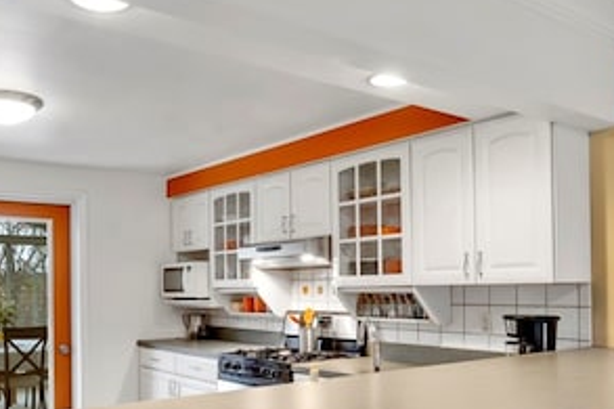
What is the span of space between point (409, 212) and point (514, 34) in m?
1.27

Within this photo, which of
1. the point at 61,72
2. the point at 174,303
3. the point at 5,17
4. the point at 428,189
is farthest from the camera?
the point at 174,303

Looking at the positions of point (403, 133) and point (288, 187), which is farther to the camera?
point (288, 187)

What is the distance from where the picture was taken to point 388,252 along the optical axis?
3.57m

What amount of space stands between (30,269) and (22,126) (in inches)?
57.3

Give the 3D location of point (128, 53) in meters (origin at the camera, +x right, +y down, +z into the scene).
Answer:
(-0.72, -0.60, 2.66)

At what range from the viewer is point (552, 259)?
281cm

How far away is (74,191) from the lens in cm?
488

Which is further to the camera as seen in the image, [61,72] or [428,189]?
[428,189]

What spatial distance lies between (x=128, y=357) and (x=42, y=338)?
0.69 metres

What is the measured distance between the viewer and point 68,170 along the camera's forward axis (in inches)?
192

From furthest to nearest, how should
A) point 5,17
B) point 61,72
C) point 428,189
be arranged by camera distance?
point 428,189 > point 61,72 > point 5,17

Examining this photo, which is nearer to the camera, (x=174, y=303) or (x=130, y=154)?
(x=130, y=154)

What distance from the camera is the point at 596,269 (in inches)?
117

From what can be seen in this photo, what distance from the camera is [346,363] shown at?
3525mm

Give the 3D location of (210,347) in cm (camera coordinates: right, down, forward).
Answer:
(-75, 110, 486)

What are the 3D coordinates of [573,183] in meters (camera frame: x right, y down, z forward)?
(1.14, -0.08, 2.93)

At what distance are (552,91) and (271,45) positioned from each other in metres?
1.18

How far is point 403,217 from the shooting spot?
3480 mm

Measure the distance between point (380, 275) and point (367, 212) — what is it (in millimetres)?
380

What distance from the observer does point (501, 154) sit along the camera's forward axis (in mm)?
3049

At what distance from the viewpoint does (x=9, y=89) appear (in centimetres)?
303

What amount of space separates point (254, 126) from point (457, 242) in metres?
1.42
